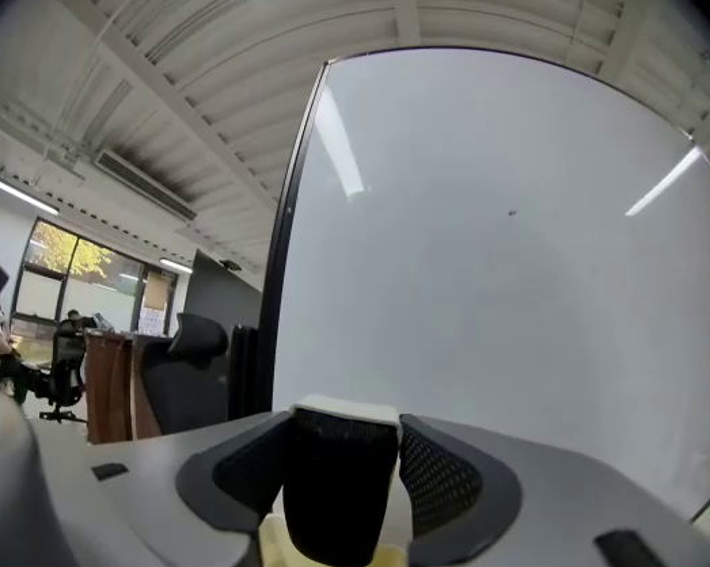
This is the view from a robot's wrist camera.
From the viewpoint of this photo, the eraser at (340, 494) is 7.2 centimetres away.
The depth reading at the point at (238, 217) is 294.2 centimetres.
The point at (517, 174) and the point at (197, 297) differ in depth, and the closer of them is the point at (517, 174).
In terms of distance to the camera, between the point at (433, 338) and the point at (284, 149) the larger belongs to the point at (284, 149).
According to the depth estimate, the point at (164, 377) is 56.3 centimetres from the camera.
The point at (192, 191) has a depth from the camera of 234.0 centimetres.
